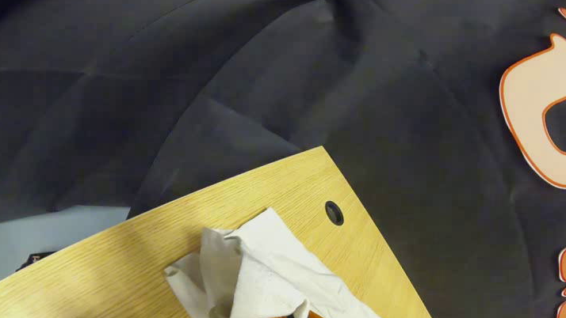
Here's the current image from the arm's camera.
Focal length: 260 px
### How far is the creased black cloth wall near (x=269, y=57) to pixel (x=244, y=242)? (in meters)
0.422

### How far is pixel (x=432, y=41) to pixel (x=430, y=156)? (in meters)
0.276

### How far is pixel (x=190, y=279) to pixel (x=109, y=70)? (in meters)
0.415

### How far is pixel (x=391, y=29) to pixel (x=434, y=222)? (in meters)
0.495

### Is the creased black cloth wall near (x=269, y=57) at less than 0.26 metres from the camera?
no

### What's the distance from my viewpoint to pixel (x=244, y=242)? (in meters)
0.286

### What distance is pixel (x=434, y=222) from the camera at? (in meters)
0.502

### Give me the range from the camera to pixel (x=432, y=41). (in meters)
0.381

